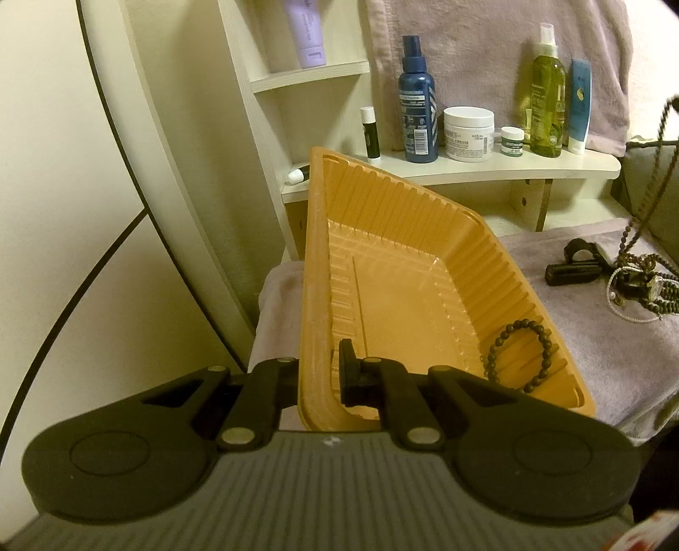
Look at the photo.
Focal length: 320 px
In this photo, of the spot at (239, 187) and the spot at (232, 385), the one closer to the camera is the spot at (232, 385).
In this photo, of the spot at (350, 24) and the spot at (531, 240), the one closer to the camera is the spot at (350, 24).
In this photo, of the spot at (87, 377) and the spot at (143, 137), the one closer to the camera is the spot at (87, 377).
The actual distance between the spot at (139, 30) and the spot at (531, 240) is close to 64.3 cm.
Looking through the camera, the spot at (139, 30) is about 28.4 cm away.
